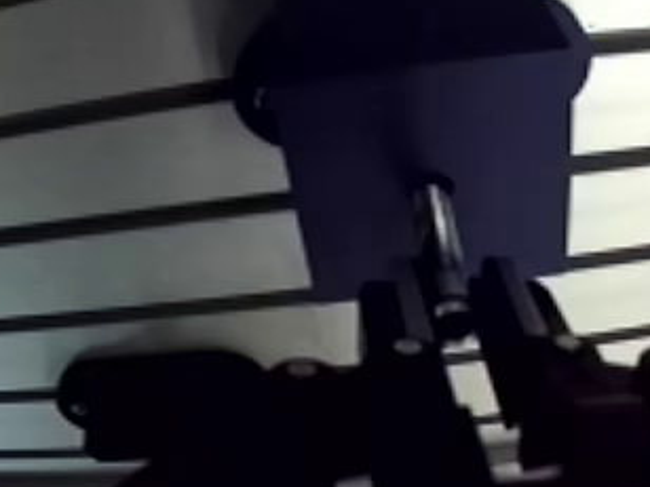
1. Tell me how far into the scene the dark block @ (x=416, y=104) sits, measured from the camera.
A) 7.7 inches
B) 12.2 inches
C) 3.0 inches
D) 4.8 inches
A)
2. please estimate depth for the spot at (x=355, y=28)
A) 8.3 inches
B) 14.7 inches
A)
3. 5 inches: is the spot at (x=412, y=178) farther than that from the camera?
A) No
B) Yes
B)
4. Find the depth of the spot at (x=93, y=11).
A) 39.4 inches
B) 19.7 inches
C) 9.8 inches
C)
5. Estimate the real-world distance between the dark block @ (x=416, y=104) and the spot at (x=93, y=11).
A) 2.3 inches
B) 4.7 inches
B)
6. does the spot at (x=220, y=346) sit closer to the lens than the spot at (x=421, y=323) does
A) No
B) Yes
A)
